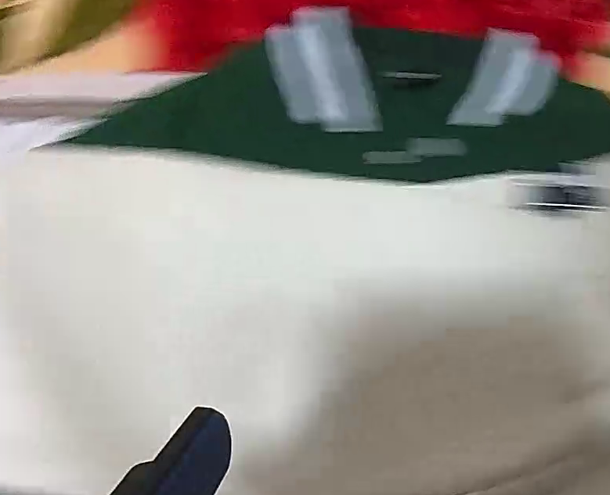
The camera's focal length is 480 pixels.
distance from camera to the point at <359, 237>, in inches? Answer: I'd estimate 11.3 in.
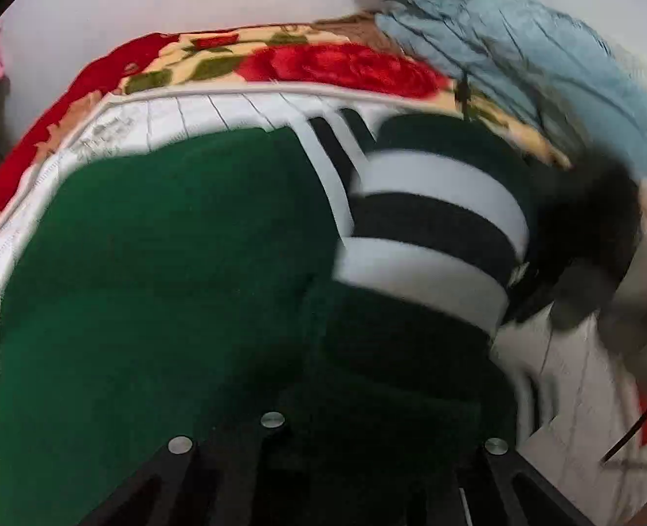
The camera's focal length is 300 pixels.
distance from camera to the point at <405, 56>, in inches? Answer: I'd estimate 26.2 in.
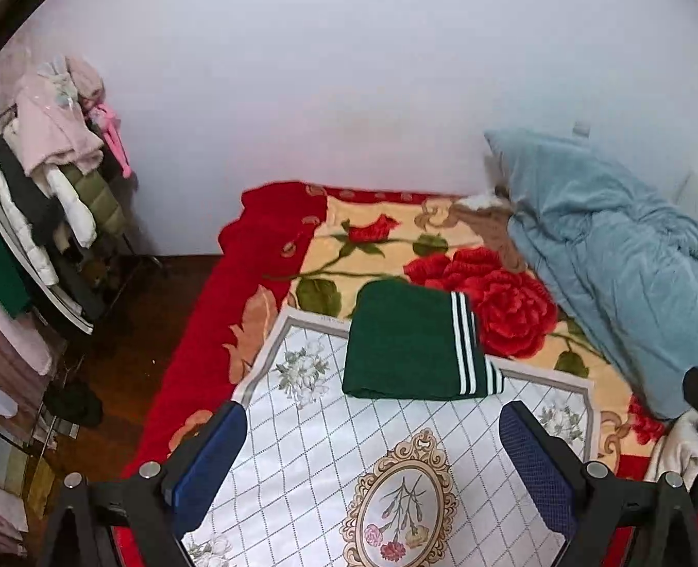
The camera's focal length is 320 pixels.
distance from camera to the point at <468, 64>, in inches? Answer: I'd estimate 32.9 in.
